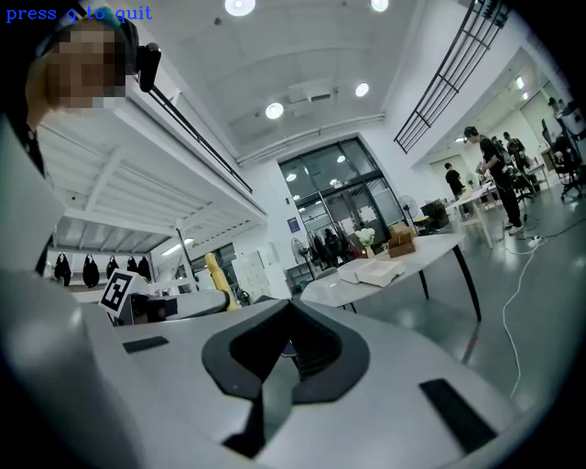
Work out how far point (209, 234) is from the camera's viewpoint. 4.10 m
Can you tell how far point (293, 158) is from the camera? 5.04 m
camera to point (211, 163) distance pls 1.70 m
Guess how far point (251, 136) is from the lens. 4.55 m
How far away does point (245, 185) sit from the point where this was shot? 4.17 m
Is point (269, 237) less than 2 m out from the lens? No
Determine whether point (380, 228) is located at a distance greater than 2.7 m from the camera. Yes
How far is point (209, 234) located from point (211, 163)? 3.06 m
